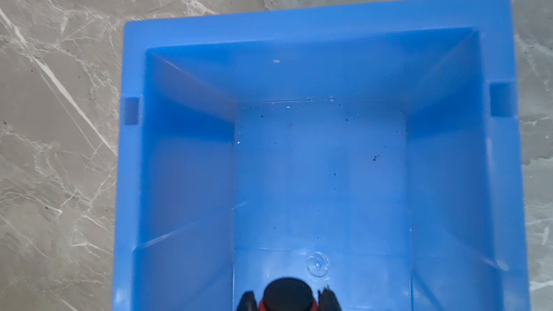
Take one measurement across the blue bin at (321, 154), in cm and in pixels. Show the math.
Real span ≈ 15.0 cm
Edge pixels: (116, 202), (522, 202)
Apparent span = 522 − 116 = 406 px
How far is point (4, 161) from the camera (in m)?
0.27
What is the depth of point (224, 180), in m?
0.21
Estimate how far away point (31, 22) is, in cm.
27.2
